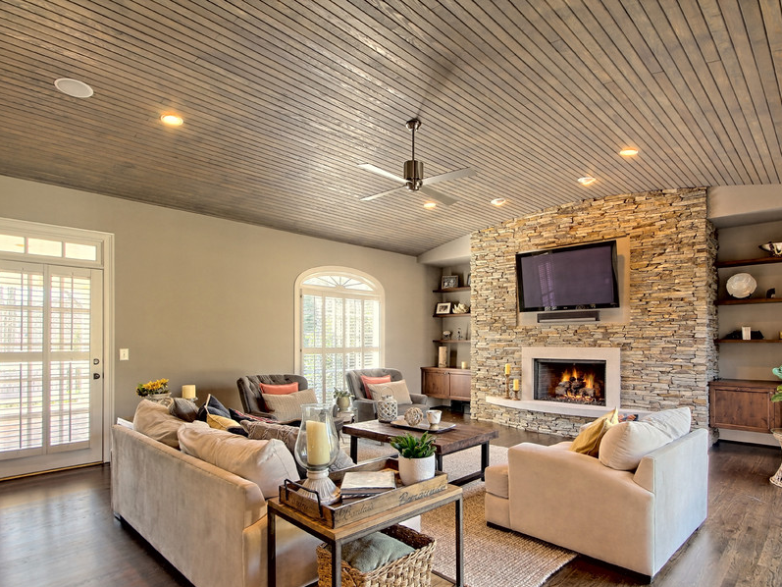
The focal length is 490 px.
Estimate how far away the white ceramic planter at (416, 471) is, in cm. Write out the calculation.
Opposite edges: (398, 469), (435, 469)
Actual span ≈ 15.9 cm
Apparent span = 435 - 398 = 37 px
Depth = focal length * actual span / apparent span = 490 * 15.9 / 37 = 210.6 cm
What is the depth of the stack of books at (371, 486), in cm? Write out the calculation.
Opposite edges: (340, 486), (395, 479)
Actual span ≈ 22.6 cm
Apparent span = sqrt((395 - 340)^2 + (486 - 479)^2) = 55 px
Depth = focal length * actual span / apparent span = 490 * 22.6 / 55 = 201.3 cm
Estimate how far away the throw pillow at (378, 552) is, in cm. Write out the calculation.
Opposite edges: (342, 556), (414, 549)
Actual span ≈ 30.0 cm
Apparent span = sqrt((414 - 342)^2 + (556 - 549)^2) = 72 px
Depth = focal length * actual span / apparent span = 490 * 30.0 / 72 = 204.2 cm
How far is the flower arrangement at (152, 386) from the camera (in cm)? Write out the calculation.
Opposite edges: (135, 390), (168, 385)
Actual span ≈ 32.6 cm
Apparent span = sqrt((168 - 135)^2 + (390 - 385)^2) = 33 px
Depth = focal length * actual span / apparent span = 490 * 32.6 / 33 = 484.1 cm
